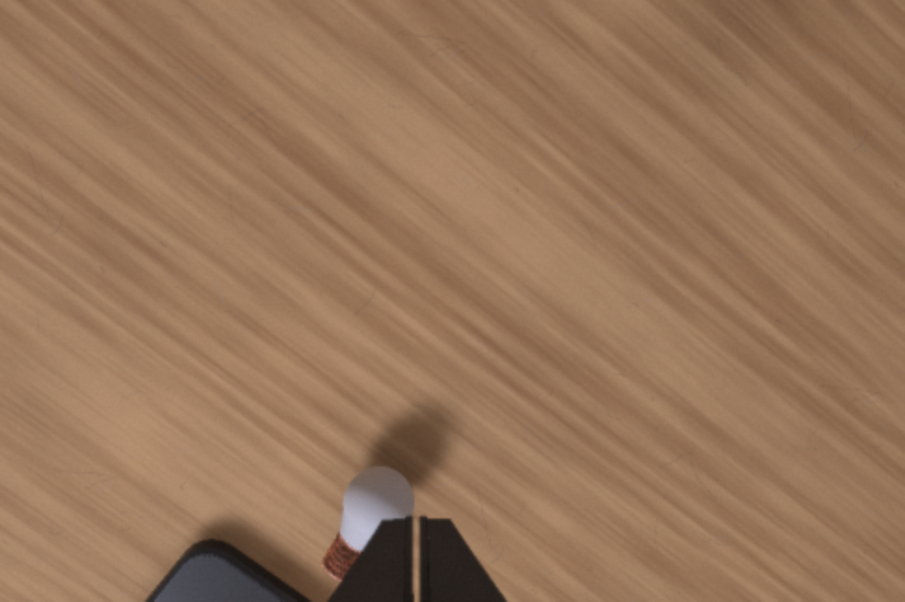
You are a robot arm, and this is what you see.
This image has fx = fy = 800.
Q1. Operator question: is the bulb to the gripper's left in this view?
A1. Yes

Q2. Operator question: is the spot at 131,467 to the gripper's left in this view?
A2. Yes

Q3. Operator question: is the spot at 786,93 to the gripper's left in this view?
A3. No

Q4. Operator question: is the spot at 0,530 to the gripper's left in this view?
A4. Yes

